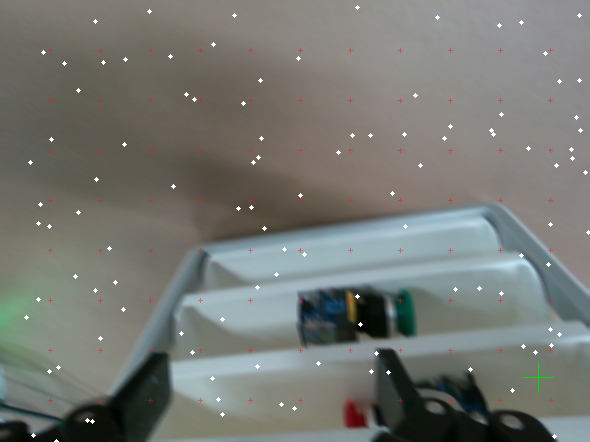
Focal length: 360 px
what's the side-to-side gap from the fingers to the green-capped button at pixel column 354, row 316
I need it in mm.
For the green-capped button at pixel column 354, row 316: 47mm right.
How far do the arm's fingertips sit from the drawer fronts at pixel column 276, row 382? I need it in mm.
Close to 51mm.
